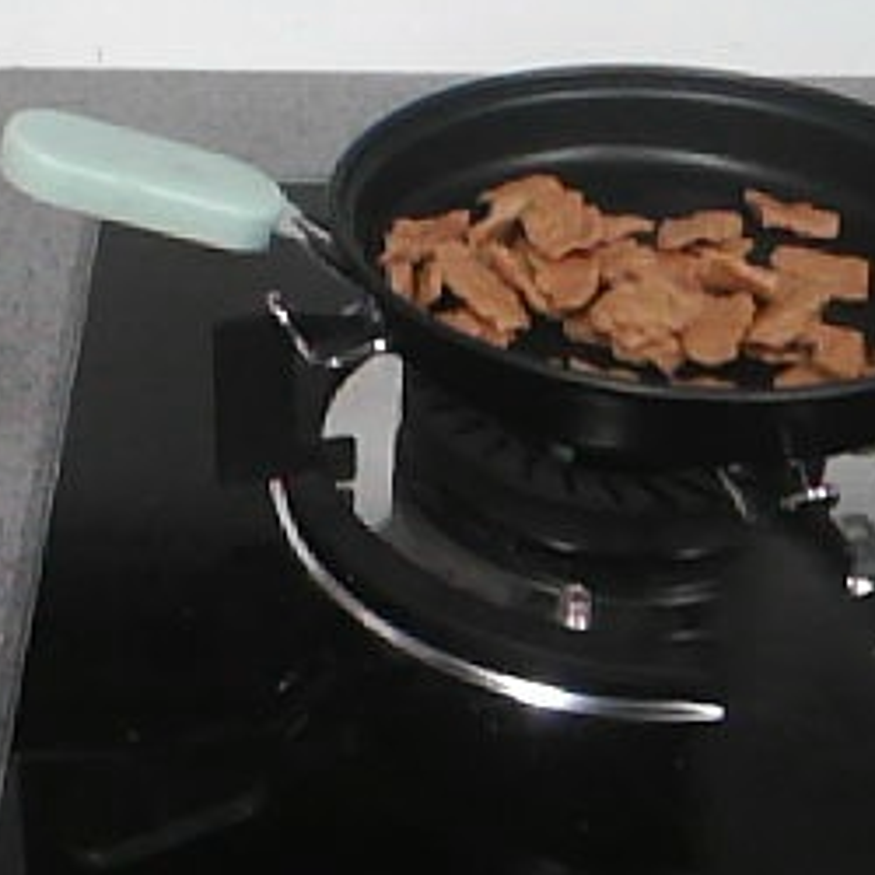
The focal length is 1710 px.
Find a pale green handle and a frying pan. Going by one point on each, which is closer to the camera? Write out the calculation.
Pale green handle: at (82, 162), depth ≈ 37.1 cm
Frying pan: at (656, 141), depth ≈ 48.5 cm
Depths: 37.1 < 48.5
Answer: pale green handle
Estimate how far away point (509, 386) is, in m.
0.363
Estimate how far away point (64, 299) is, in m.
0.551
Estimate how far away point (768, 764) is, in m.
0.108
